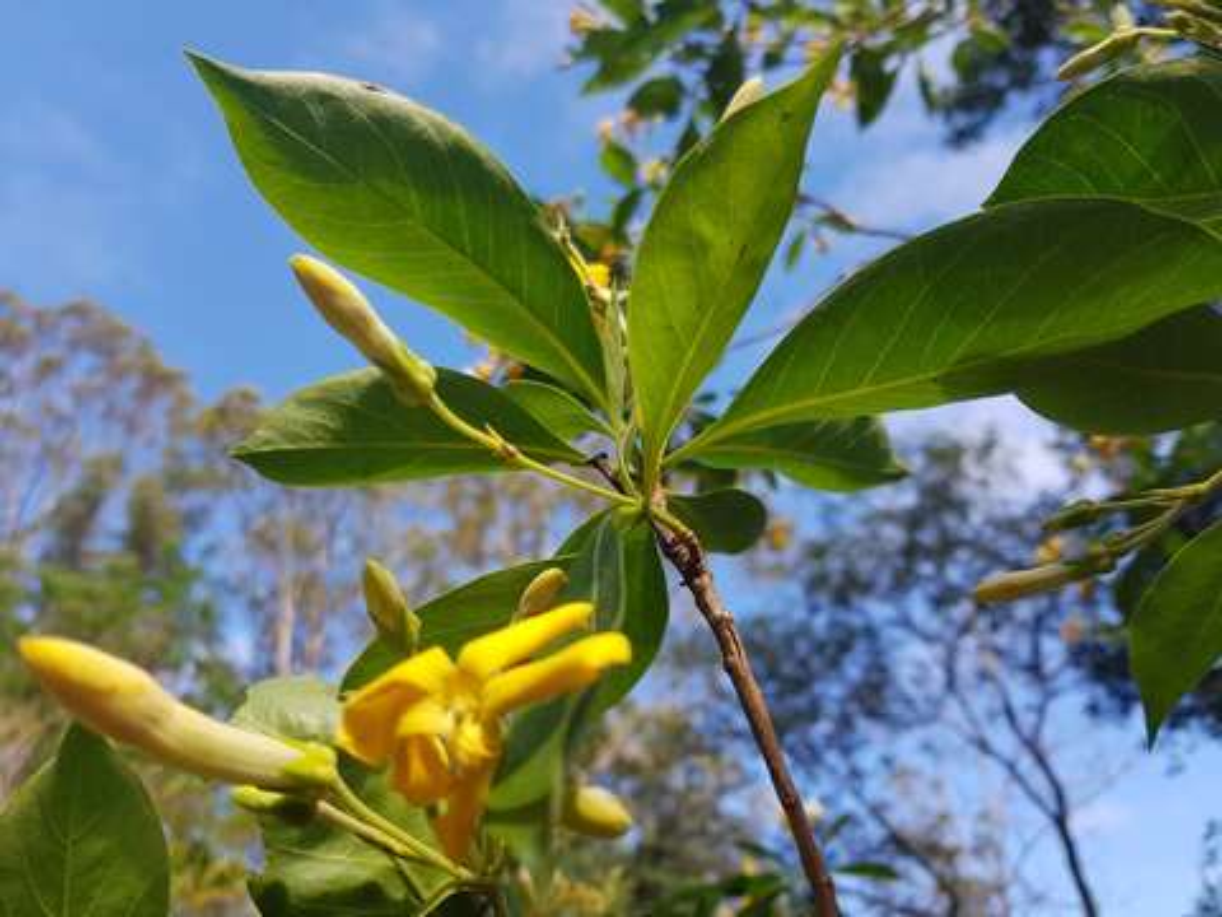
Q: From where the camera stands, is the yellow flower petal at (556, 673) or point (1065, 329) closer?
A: The yellow flower petal at (556, 673)
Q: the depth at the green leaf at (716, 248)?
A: 28.1 centimetres
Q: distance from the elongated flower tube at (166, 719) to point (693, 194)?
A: 11.4 centimetres
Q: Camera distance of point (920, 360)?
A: 28.8 centimetres
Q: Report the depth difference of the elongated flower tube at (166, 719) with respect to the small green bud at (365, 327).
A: -3.9 centimetres
